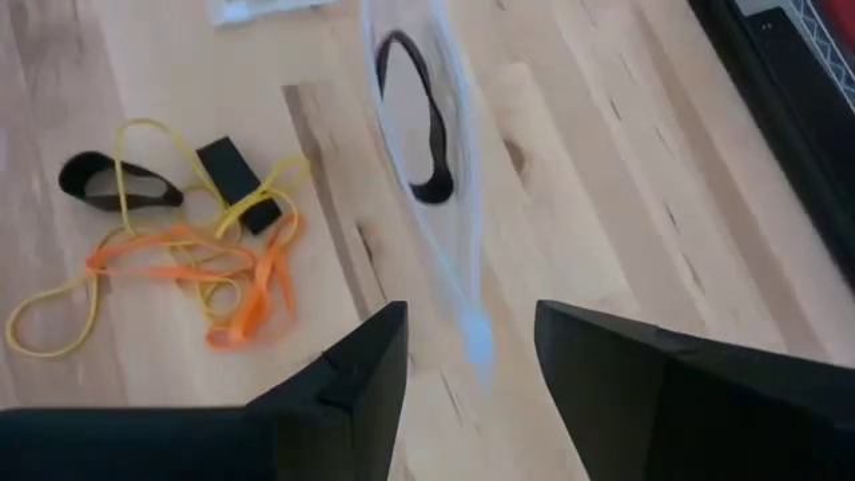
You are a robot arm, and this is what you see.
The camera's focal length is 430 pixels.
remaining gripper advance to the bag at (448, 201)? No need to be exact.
17 centimeters

